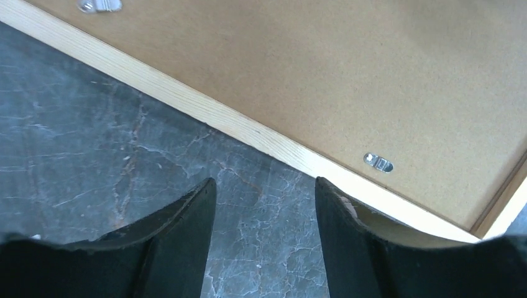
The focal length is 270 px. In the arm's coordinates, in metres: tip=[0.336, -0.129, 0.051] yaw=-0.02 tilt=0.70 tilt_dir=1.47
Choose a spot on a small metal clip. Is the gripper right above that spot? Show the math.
Small metal clip: at (374, 159)
Going straight down, the gripper lands at: (260, 165)
Gap right in the picture ≈ 0.079 m
Gap up in the picture ≈ 0.004 m
Picture right, in the arm's axes = (cos(yaw), sin(yaw)) = (cos(-0.02), sin(-0.02)) = (1.000, -0.020)
Picture up, in the arm's axes = (-sin(yaw), cos(yaw)) = (0.020, 1.000)
Move = gap right × picture right + gap up × picture up = 0.079 × (1.000, -0.020) + 0.004 × (0.020, 1.000) = (0.079, 0.002) m
New position = tip + move = (0.336, -0.129) + (0.079, 0.002) = (0.415, -0.127) m
Distance to move = √(0.079² + 0.002²) = 0.079 m
Lined up (within 0.02 m)? 0.079 ≥ 0.02, so no
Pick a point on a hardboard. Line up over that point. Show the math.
Hardboard: at (384, 77)
Going straight down, the gripper lands at: (260, 165)
Gap right in the picture ≈ 0.082 m
Gap up in the picture ≈ 0.060 m
Picture right, in the arm's axes = (cos(yaw), sin(yaw)) = (cos(-0.02), sin(-0.02)) = (1.000, -0.020)
Picture up, in the arm's axes = (-sin(yaw), cos(yaw)) = (0.020, 1.000)
Move = gap right × picture right + gap up × picture up = 0.082 × (1.000, -0.020) + 0.060 × (0.020, 1.000) = (0.083, 0.058) m
New position = tip + move = (0.336, -0.129) + (0.083, 0.058) = (0.419, -0.071) m
Distance to move = √(0.083² + 0.058²) = 0.101 m
Lined up before the move (within 0.02 m)? 0.101 ≥ 0.02, so no
